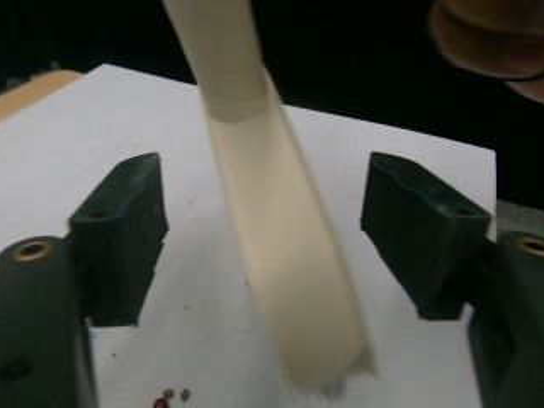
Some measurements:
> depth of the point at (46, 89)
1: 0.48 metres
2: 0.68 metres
1: 0.48 metres
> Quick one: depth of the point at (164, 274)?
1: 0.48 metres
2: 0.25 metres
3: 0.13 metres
2: 0.25 metres
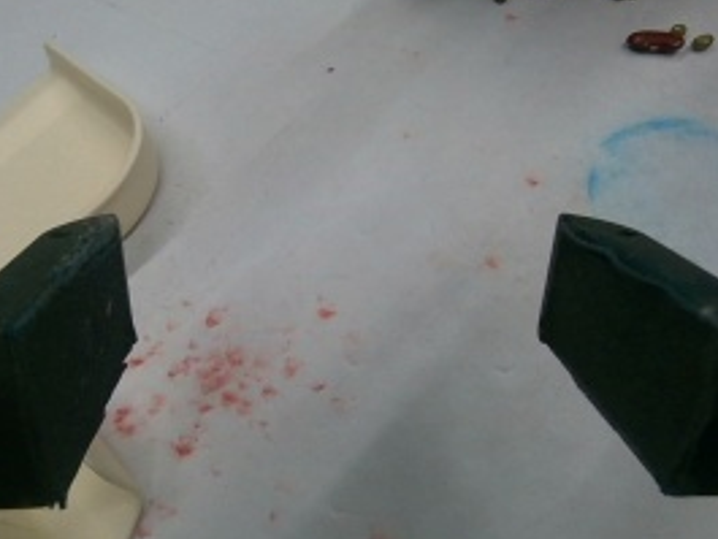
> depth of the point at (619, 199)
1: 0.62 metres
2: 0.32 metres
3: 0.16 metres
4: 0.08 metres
3: 0.16 metres
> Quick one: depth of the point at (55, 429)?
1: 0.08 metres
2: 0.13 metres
1: 0.08 metres
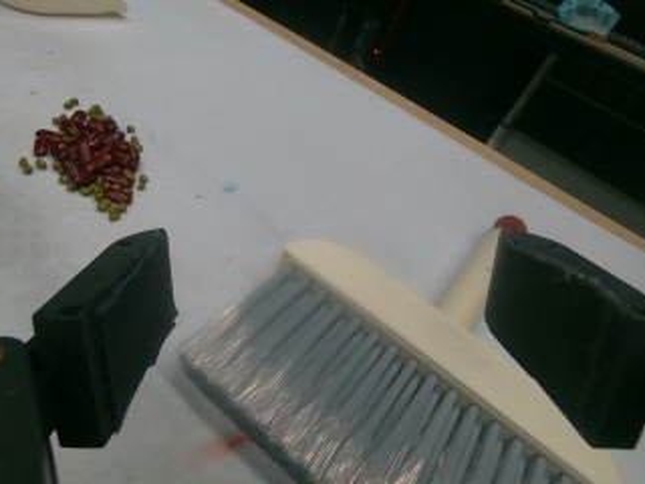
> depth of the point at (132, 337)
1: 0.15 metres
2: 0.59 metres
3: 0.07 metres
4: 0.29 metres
3: 0.07 metres
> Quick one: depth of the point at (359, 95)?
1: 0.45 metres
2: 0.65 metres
1: 0.45 metres
